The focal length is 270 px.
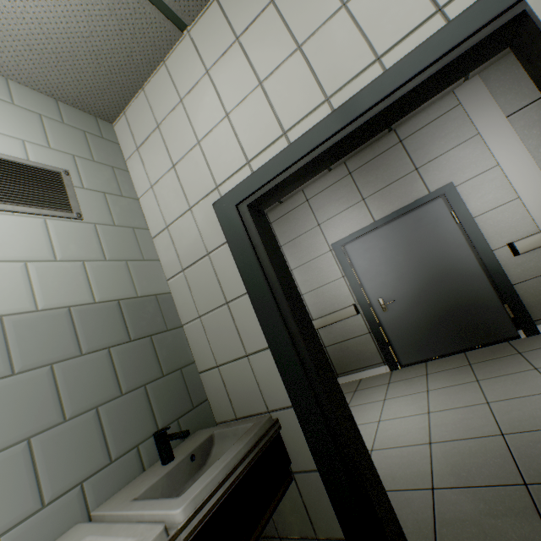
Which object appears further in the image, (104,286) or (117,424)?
(104,286)

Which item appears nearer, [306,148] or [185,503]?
[185,503]

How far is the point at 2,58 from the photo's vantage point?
4.91 feet

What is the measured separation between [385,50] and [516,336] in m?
3.90

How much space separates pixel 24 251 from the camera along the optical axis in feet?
4.22

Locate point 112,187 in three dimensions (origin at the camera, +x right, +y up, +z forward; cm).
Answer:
(-109, 57, 187)

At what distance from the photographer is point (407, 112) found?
51.4 inches

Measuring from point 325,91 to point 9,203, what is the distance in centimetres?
162

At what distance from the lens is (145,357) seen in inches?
60.9

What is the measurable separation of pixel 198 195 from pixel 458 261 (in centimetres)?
364

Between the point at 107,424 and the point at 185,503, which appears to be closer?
the point at 185,503

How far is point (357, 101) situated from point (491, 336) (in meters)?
3.80

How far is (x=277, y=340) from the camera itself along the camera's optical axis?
4.83ft

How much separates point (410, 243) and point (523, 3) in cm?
327

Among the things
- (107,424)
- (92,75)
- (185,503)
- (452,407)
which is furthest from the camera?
(452,407)

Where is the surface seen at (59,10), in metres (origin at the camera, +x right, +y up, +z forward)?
(-1.10, 1.35, 1.41)

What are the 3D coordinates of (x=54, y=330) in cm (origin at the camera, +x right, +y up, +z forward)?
(-100, -28, 125)

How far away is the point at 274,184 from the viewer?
1470 mm

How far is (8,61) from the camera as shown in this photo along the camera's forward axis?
152cm

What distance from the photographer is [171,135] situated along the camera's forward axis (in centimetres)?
183

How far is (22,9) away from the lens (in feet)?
4.43

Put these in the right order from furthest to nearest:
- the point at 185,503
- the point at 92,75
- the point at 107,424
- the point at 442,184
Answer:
the point at 442,184
the point at 92,75
the point at 107,424
the point at 185,503

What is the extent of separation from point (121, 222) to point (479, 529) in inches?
106
